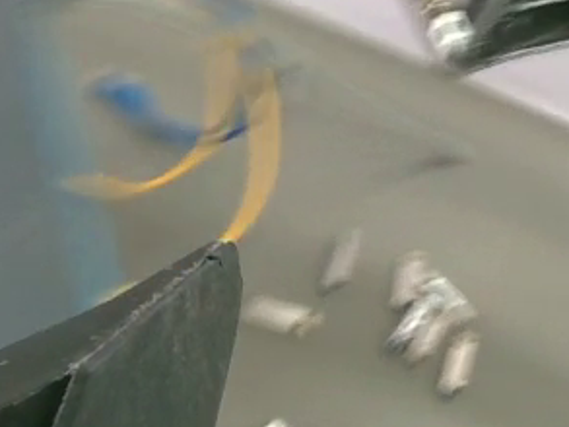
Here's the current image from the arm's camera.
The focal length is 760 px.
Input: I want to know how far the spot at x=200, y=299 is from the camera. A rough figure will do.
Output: 5 inches
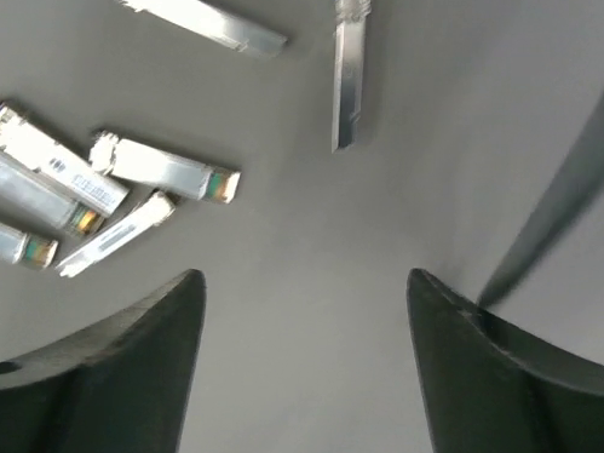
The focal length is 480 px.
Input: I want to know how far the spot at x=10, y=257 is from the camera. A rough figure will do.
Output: 8 inches
